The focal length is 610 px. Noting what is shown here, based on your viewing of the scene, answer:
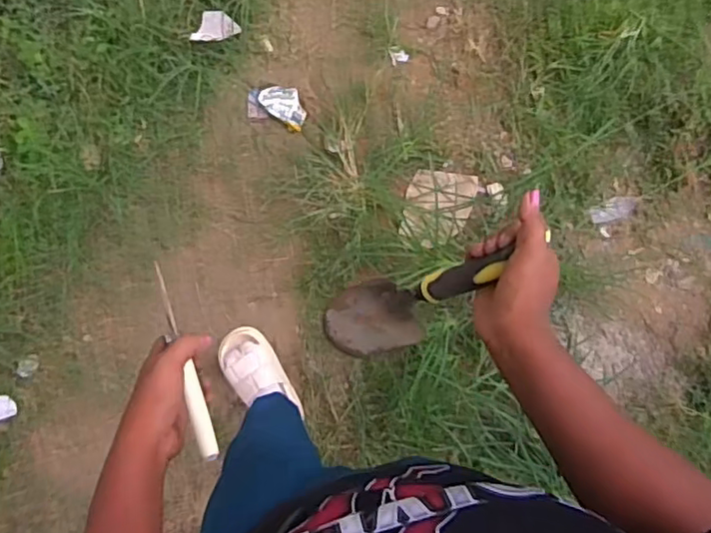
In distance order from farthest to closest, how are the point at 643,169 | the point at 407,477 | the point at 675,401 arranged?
the point at 643,169, the point at 675,401, the point at 407,477

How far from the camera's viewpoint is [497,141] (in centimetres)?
138.6

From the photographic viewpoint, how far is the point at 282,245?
1.340 m

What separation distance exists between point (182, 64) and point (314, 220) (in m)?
0.469

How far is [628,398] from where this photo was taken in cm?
124.0

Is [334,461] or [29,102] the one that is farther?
[29,102]

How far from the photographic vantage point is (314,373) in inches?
50.26

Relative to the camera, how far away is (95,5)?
1395mm

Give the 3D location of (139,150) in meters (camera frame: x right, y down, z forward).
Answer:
(-0.482, -0.259, 1.364)

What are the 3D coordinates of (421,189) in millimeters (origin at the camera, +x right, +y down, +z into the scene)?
(147, -171, 1351)

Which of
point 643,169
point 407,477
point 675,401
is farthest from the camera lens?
point 643,169

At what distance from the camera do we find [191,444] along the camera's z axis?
1263mm

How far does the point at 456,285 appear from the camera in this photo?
1.777 ft

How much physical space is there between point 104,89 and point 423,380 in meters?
0.963

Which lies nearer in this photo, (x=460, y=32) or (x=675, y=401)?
(x=675, y=401)

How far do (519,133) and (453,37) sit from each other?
0.296 metres

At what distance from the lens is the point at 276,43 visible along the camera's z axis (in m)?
1.469

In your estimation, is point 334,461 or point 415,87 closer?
point 334,461

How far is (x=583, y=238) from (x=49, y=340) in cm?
114.6

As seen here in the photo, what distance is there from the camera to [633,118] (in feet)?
4.381

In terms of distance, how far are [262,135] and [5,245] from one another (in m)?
0.582

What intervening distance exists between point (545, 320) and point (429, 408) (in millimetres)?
778

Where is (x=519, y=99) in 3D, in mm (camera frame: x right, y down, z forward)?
(377, -384, 1404)
